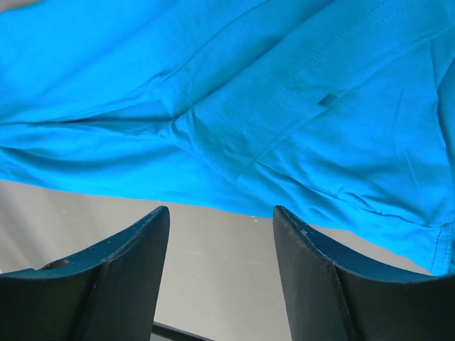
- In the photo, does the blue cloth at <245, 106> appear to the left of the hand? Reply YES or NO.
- NO.
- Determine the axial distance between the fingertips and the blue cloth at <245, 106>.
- ~7.9 cm.
